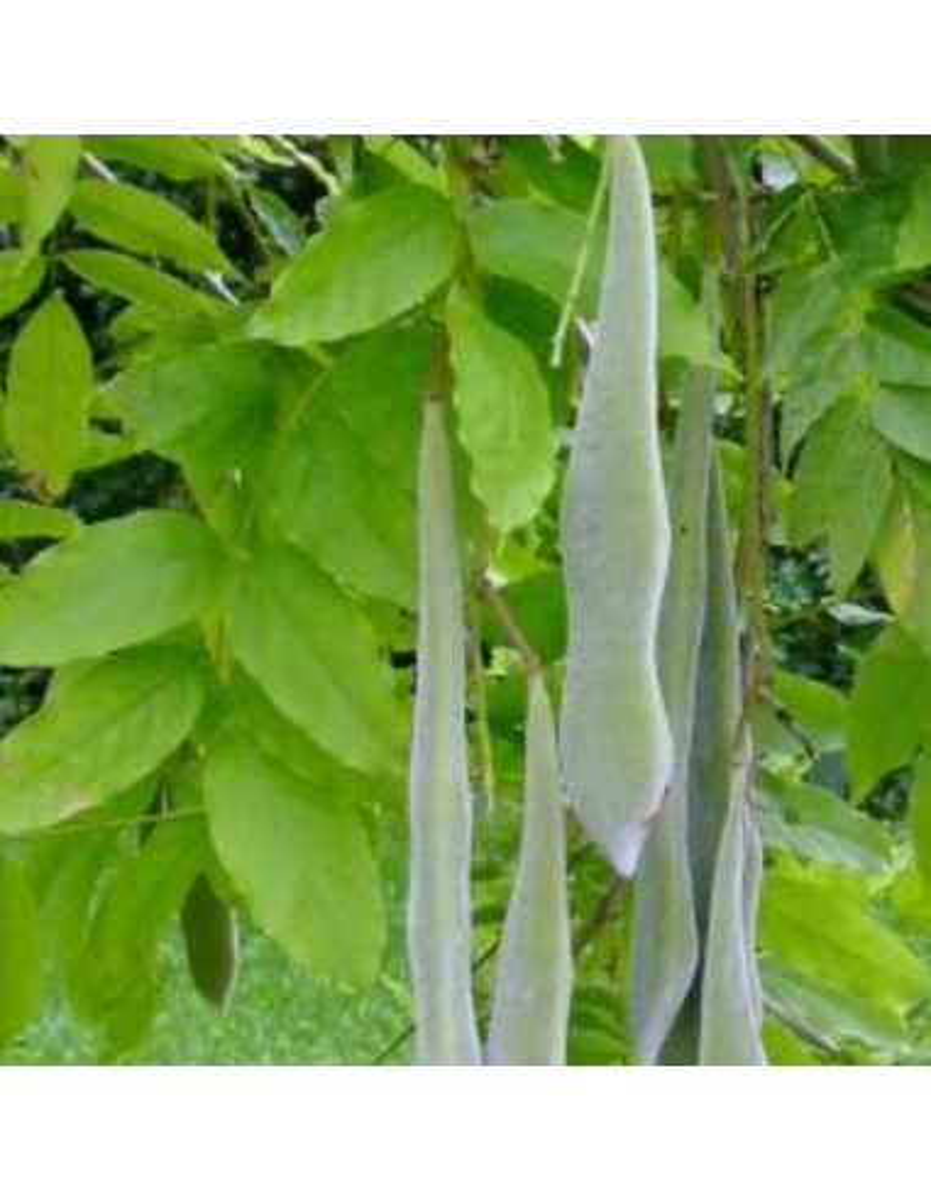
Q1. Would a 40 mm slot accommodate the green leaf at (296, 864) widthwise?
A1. yep

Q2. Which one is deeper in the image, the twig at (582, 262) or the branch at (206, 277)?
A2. branch

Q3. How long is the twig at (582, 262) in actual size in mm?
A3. 41

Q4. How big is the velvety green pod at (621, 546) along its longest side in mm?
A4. 124

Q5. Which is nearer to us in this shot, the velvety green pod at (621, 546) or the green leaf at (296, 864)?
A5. velvety green pod

